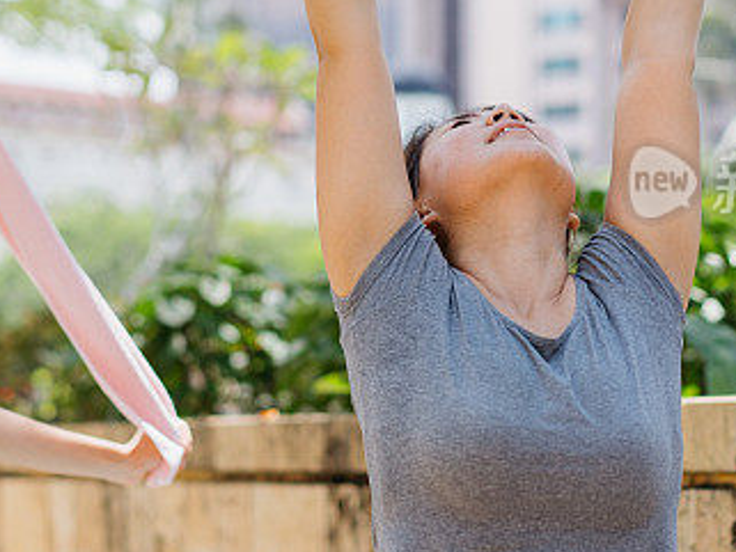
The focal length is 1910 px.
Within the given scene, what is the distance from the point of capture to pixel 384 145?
2375 millimetres

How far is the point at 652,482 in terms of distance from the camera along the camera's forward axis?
7.30 feet

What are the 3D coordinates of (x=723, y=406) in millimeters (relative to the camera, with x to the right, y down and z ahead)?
(630, 231, 3485)

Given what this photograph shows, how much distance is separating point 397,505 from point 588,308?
347mm

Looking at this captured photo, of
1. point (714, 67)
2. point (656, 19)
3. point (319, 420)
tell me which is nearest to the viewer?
point (656, 19)

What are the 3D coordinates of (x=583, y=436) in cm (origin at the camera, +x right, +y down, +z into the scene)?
(24, 18, 218)

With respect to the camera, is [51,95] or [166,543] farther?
[51,95]

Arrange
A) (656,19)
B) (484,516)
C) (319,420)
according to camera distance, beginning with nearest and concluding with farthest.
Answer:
(484,516) → (656,19) → (319,420)

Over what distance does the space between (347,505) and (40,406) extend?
3055 millimetres

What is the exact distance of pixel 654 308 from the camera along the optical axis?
2406 mm

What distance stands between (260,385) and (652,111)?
11.3 feet

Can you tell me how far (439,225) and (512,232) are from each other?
0.36ft

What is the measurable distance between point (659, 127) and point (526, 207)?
0.25m

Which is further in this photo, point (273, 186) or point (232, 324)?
point (273, 186)

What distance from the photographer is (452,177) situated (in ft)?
7.97

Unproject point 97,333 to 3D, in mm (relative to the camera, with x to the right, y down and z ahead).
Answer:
(-514, 110, 3625)

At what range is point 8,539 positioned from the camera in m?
5.95

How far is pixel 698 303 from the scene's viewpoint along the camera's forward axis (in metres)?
4.76

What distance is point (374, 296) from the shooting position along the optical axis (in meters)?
2.29

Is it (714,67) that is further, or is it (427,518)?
(714,67)

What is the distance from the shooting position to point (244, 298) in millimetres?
6014

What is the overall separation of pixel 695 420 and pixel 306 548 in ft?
4.24

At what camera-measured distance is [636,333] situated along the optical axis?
2351 millimetres
